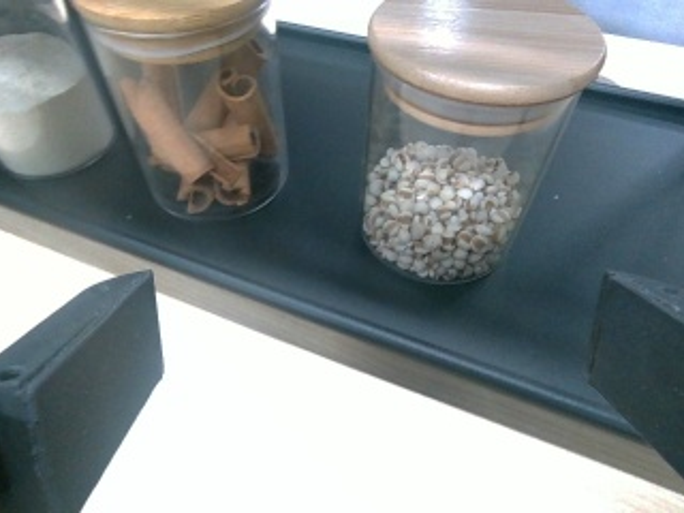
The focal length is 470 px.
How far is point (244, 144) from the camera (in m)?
0.185
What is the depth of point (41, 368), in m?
0.061
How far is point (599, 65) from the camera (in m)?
0.123
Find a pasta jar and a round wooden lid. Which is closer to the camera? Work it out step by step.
Pasta jar: at (187, 56), depth ≈ 14.8 cm
Round wooden lid: at (486, 52), depth ≈ 12.5 cm
Depths: 12.5 < 14.8
Answer: round wooden lid
